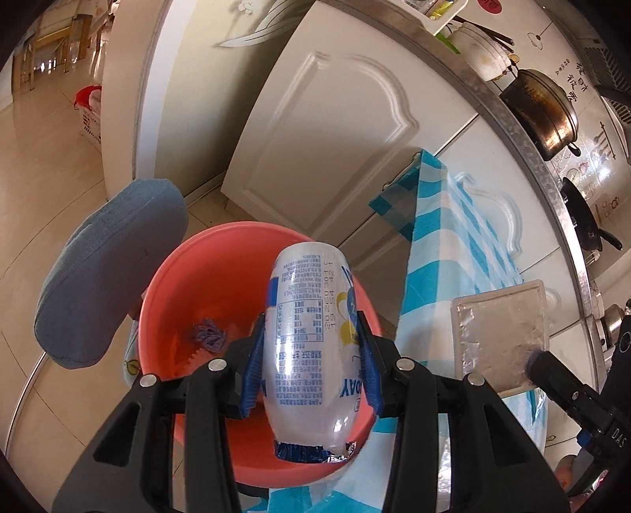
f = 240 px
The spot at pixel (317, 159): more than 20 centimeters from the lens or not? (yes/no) yes
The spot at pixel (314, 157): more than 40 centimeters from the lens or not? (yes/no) yes
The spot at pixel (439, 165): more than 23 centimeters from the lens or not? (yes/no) yes
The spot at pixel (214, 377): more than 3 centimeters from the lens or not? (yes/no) yes
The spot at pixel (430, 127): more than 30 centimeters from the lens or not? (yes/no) yes
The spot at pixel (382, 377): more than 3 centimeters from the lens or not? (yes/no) yes
